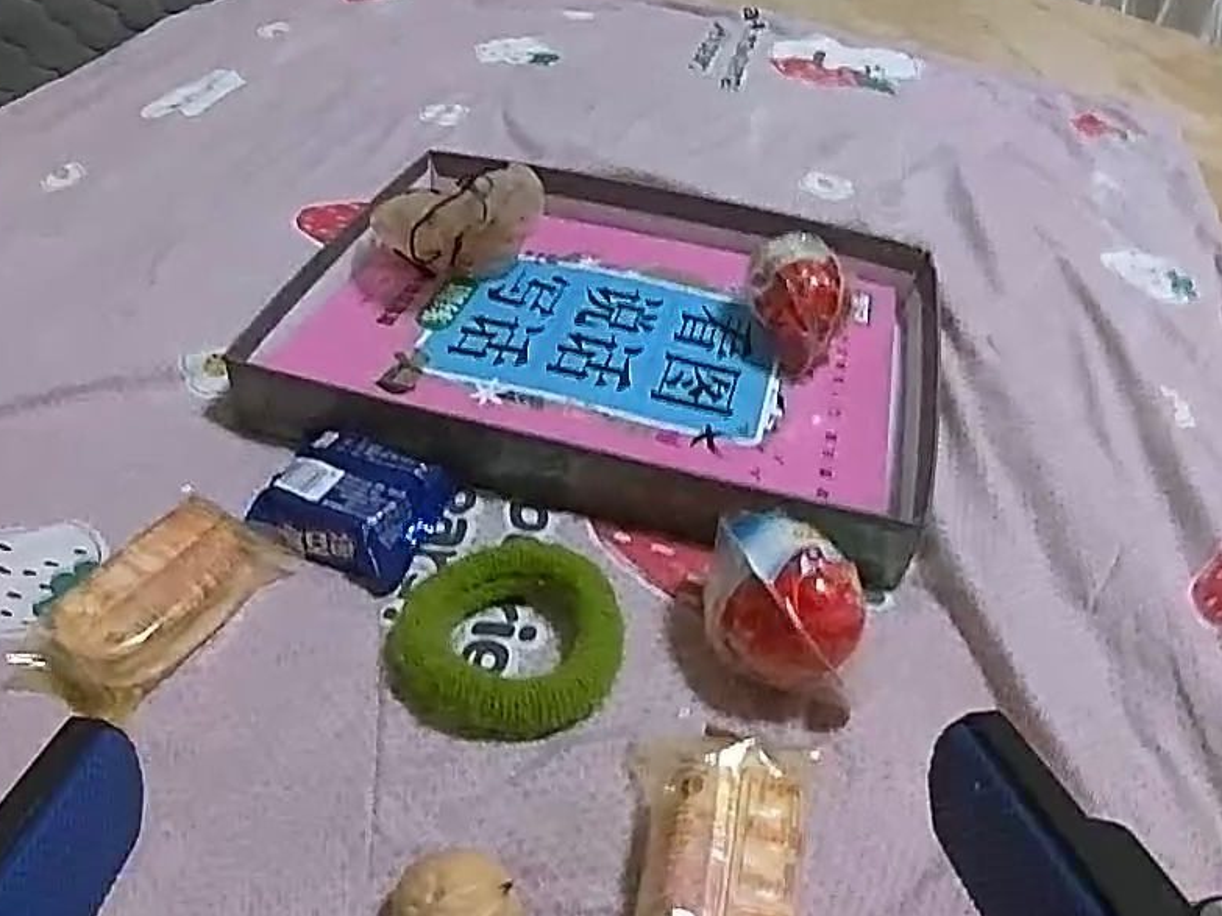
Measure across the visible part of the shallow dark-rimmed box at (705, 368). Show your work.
Actual size: about 31.5 cm
Edges: (300, 271), (935, 424)
Size in the image = sqrt((935 - 300)^2 + (424 - 271)^2) = 653 px
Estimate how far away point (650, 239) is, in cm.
53.9
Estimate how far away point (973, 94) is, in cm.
77.1
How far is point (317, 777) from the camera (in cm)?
27.6
